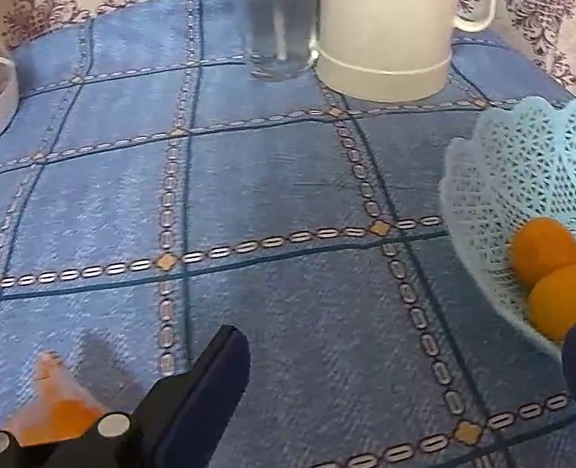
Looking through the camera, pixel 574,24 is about 0.575 m away.
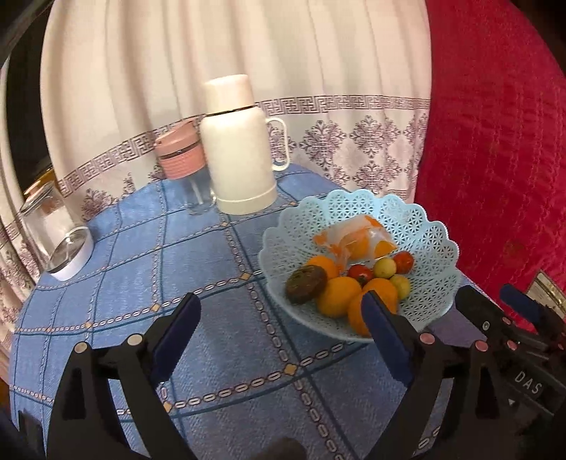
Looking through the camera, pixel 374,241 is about 0.216 m away.
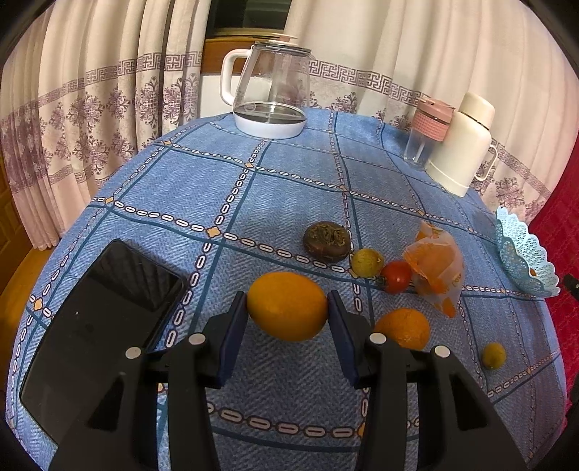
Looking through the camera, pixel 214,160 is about 0.263 m away.
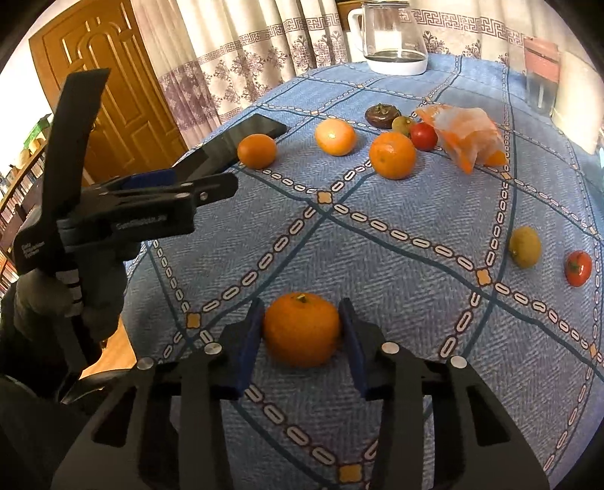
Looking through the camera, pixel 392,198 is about 0.161 m away.
